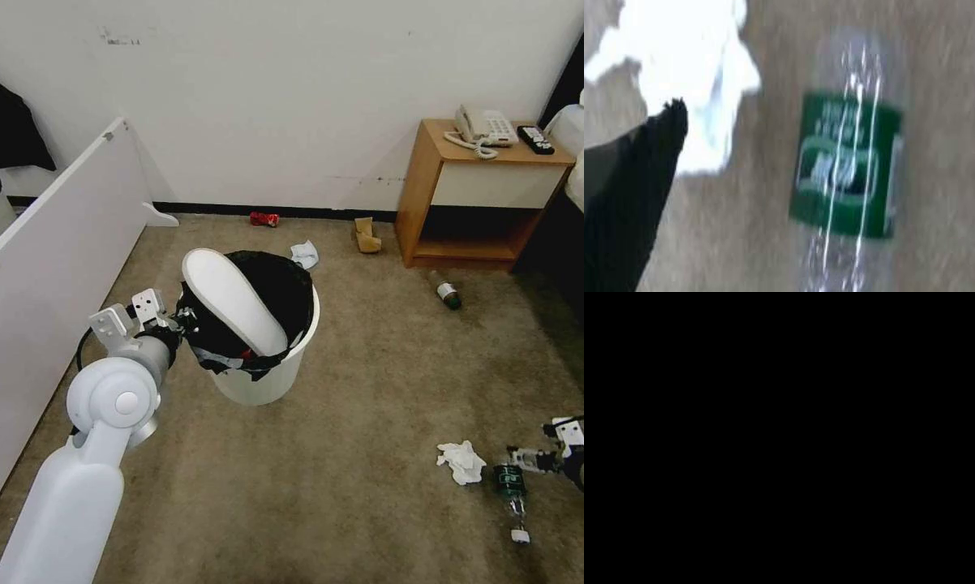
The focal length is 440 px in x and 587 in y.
1. Is the crumpled tissue at (679, 38) less than 51 cm out from the lens?
yes
2. Estimate the true distance between the spot at pixel (749, 252) and the crumpled tissue at (679, 38). Report lengths in cm.
Taking depth into account, the spot at pixel (749, 252) and the crumpled tissue at (679, 38) are 10.2 cm apart.
3. So how far away from us is the spot at pixel (918, 191) in this picture, in cm?
The distance between the lens and the spot at pixel (918, 191) is 26.1 cm.
4. What's the range from the camera to the spot at pixel (723, 37), in cm?
The camera depth at the spot at pixel (723, 37) is 25.1 cm.
5. Is the gap between the camera and the spot at pixel (720, 266) smaller than 60 cm?
yes
6. How far is the spot at pixel (918, 191) to the spot at pixel (720, 266), in cm?
The direct distance between the spot at pixel (918, 191) and the spot at pixel (720, 266) works out to 12.4 cm.
